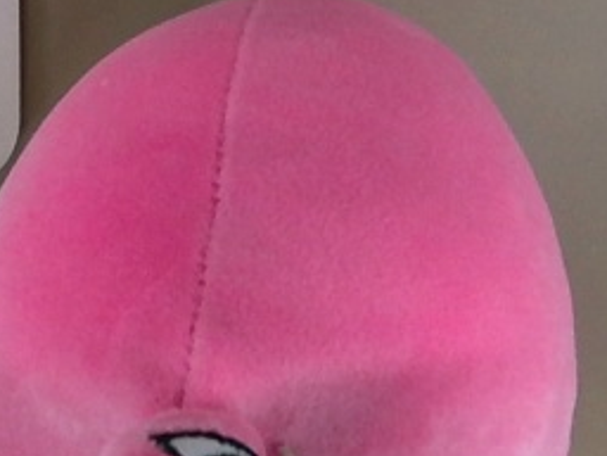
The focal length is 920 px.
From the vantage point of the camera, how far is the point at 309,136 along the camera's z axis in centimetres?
17.1

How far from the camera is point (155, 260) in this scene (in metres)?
0.16

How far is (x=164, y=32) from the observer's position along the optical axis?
195mm

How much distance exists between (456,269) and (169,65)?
7.0cm

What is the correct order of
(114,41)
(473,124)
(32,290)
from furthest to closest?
1. (114,41)
2. (473,124)
3. (32,290)

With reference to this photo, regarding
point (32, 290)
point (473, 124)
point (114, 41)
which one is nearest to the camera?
point (32, 290)

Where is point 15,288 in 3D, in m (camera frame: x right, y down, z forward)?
(-0.052, 0.011, 0.164)

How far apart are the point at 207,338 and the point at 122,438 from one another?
0.083 ft

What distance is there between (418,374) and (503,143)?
2.24 inches

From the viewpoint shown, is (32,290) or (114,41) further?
(114,41)

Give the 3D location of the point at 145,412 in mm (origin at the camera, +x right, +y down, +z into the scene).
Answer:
(-26, 30, 149)

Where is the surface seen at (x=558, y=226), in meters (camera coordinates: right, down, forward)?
(0.132, -0.001, 0.485)

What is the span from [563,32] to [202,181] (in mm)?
326

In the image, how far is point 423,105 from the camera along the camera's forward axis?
182 millimetres

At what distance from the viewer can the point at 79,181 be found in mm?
170

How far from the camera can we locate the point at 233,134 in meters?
0.17

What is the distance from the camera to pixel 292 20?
192 millimetres

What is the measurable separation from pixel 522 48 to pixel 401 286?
321 millimetres

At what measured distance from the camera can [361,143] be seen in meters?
0.17

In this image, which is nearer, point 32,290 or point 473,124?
point 32,290

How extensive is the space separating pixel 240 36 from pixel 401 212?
5.2 cm

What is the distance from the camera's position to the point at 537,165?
1.555 ft
